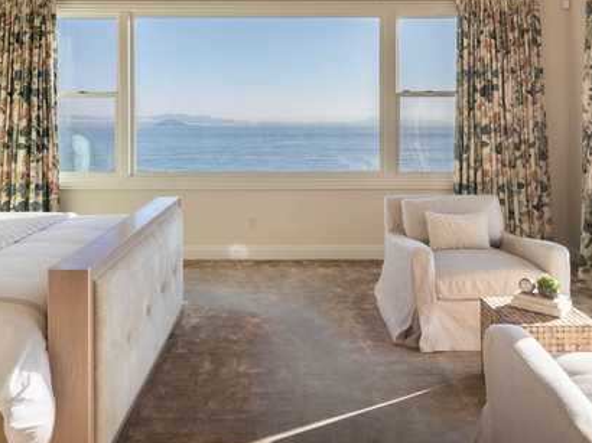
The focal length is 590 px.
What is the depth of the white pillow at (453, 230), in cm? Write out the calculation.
Edge pixels: (426, 230), (489, 228)
True span ≈ 38.7 cm
Span in the image = √((489 - 426)² + (230 - 228)²) = 63 px
Depth = focal length · true span / span in the image = 590 · 38.7 / 63 = 362.4 cm
